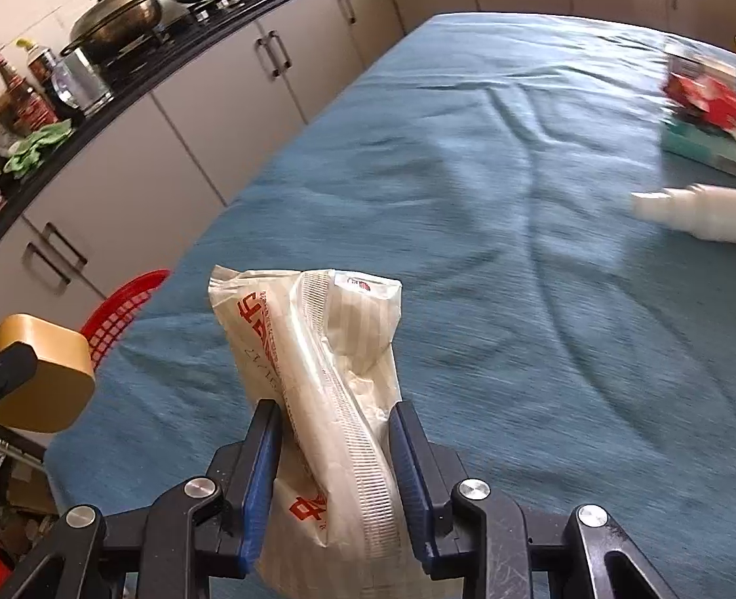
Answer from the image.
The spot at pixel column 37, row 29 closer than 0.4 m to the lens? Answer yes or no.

no

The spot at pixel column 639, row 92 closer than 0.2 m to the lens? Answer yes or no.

no

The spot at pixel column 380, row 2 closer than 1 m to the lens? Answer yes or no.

no

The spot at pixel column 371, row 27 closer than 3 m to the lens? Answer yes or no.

yes

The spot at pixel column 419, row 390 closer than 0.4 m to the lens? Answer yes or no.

yes

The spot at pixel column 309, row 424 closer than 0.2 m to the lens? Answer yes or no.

yes

